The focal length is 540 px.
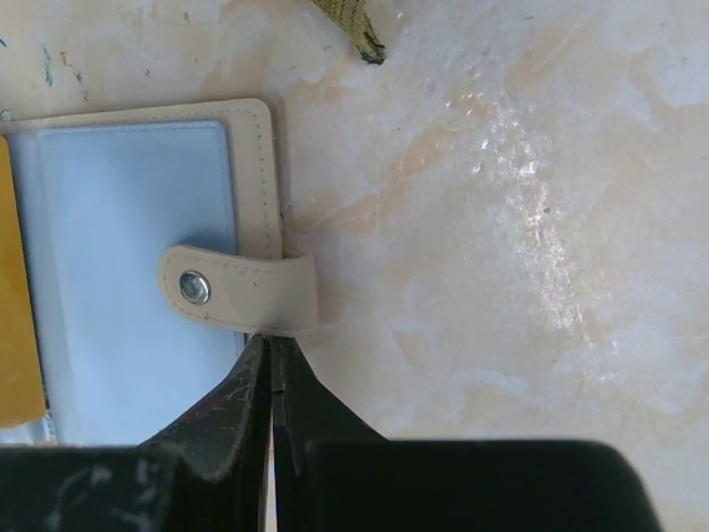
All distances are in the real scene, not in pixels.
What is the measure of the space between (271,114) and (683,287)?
0.116 metres

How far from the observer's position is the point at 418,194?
14.6 centimetres

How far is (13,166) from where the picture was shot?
14.6 centimetres

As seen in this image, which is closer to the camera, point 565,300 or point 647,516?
point 647,516

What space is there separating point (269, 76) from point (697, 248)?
118mm

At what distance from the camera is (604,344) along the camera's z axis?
0.153m

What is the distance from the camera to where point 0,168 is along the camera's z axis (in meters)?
0.141

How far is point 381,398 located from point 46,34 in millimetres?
139

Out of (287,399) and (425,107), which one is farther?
(425,107)

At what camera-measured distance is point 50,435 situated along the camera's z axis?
165mm

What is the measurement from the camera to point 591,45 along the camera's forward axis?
137 millimetres

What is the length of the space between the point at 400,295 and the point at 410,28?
69mm

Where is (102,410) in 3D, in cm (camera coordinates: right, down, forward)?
(-7.9, 4.6, 16.1)

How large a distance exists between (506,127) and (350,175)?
1.61 inches

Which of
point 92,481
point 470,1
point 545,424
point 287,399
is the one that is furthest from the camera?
point 545,424

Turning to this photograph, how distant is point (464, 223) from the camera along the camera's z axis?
0.147m

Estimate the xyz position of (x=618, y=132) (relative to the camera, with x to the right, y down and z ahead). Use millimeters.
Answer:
(64, -33, 141)

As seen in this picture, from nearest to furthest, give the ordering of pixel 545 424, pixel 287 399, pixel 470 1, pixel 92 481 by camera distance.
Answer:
pixel 92 481 → pixel 287 399 → pixel 470 1 → pixel 545 424

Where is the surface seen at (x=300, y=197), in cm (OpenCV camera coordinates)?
(-1.5, -1.9, 14.7)

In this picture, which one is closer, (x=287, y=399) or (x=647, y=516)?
(x=647, y=516)

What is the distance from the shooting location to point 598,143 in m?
0.142

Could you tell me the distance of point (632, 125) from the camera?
5.54 inches
